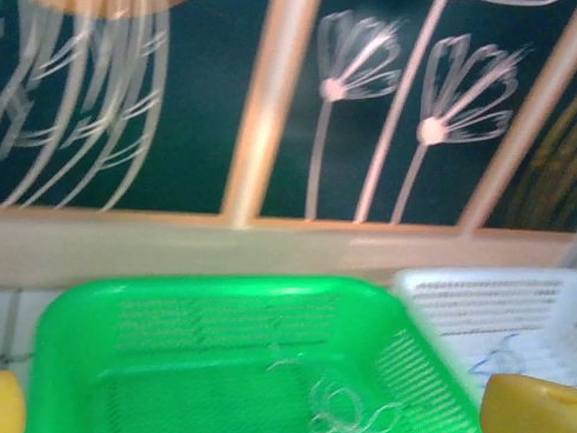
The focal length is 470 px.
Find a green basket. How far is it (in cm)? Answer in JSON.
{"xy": [214, 392], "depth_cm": 46.7}
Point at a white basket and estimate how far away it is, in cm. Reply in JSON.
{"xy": [545, 324], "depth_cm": 66.2}
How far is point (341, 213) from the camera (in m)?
0.589
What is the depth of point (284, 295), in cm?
49.1
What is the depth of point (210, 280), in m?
0.467
